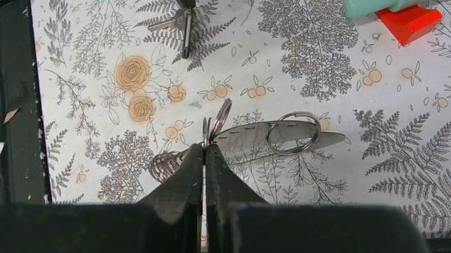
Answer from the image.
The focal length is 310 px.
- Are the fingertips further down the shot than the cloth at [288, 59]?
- yes
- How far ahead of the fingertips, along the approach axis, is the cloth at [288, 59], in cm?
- 13.6 cm
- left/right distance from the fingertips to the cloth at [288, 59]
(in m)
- right 0.076 m
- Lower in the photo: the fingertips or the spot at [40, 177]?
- the spot at [40, 177]
